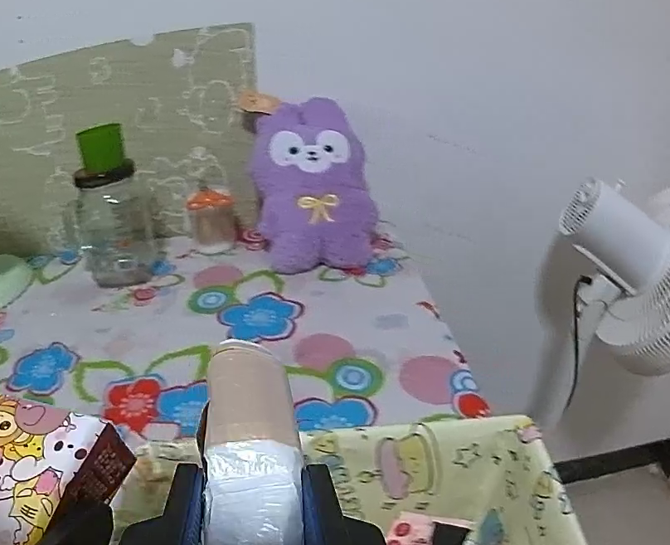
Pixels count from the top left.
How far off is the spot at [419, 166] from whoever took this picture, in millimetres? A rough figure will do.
696 mm.

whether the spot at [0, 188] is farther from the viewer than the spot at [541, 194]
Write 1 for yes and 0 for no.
0

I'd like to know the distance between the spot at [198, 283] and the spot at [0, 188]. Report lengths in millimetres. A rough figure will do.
348 mm.

